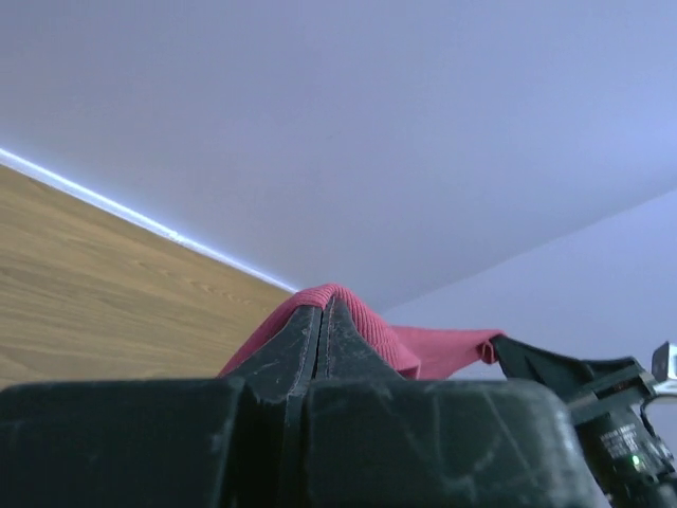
Is the gap between the camera and the surface at <526, 210> smaller than 15 inches?
No
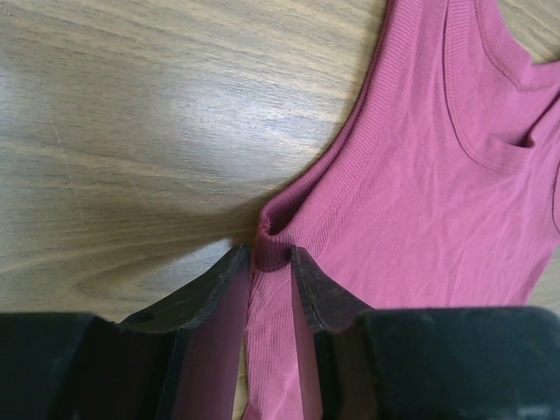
Is the gap between the camera and the surface at <236, 318> smaller than 3 inches?
No
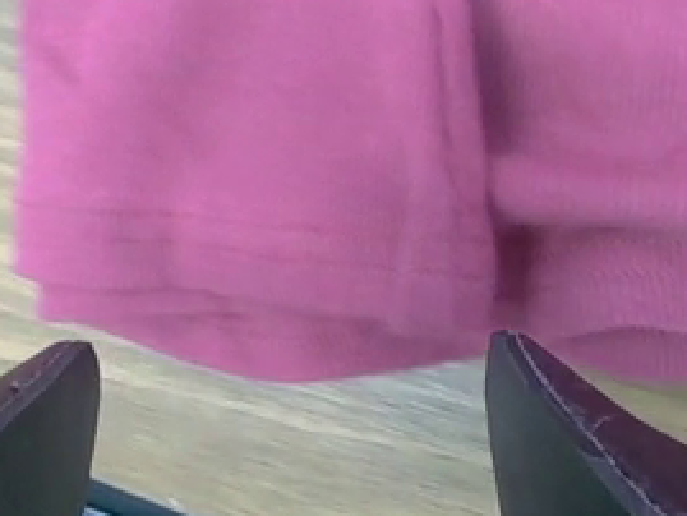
Is the gap between the camera and the surface at <558, 205> smaller than 13 inches?
Yes
